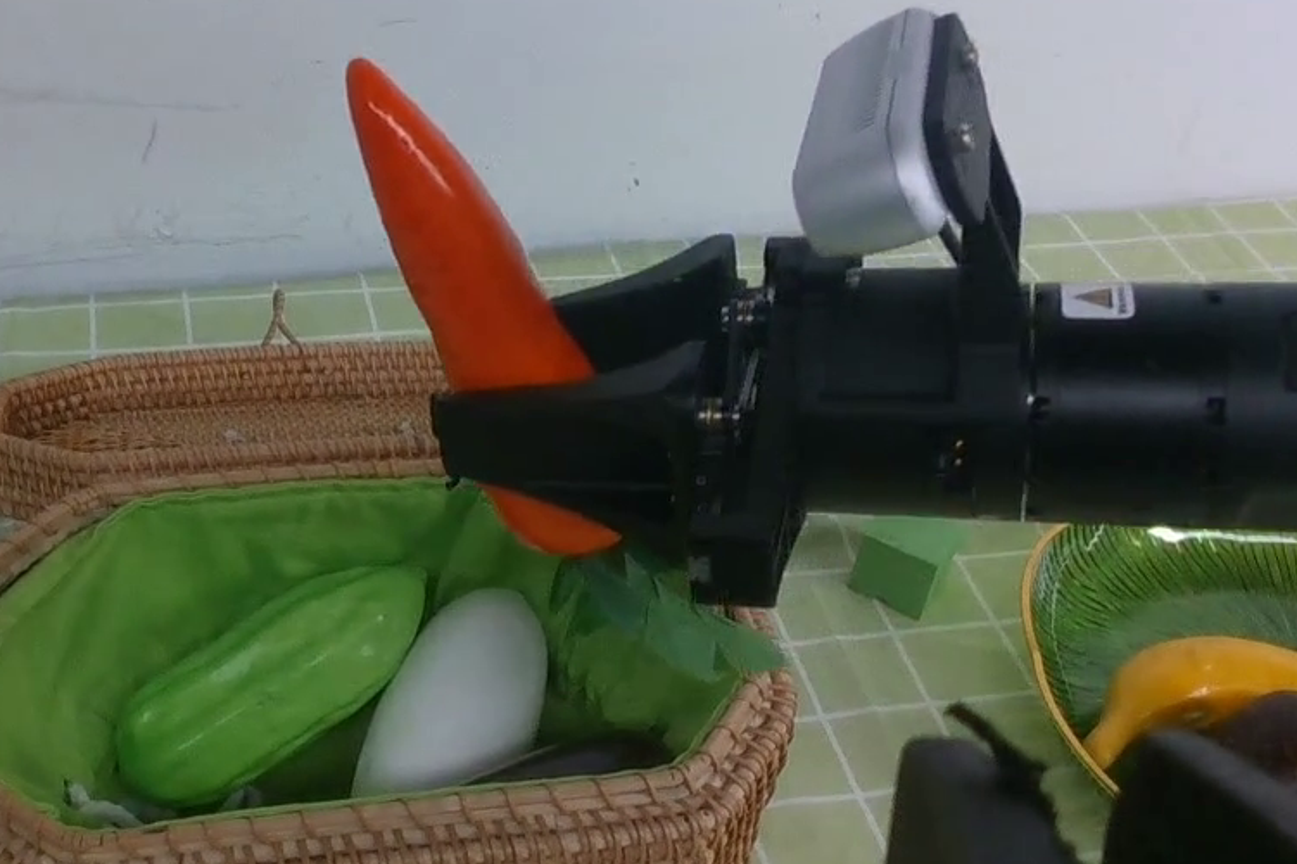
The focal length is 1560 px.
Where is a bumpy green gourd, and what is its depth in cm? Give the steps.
Location: (303, 662)
Opposite edges: (124, 781), (425, 582)
Size in the image = √((425 − 124)² + (781 − 582)²) = 361 px
Real size ≈ 12.5 cm
Distance = focal length × real size ÷ size in the image = 1560 × 12.5 ÷ 361 = 54.0 cm
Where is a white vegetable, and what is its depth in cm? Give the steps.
Location: (465, 697)
Opposite edges: (393, 681), (537, 724)
Size in the image = √((537 − 393)² + (724 − 681)²) = 150 px
Real size ≈ 5.3 cm
Distance = focal length × real size ÷ size in the image = 1560 × 5.3 ÷ 150 = 55.1 cm
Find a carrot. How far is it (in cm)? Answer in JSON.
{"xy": [503, 339], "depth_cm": 38.9}
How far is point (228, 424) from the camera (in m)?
0.688
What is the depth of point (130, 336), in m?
0.796
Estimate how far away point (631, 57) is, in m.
0.806
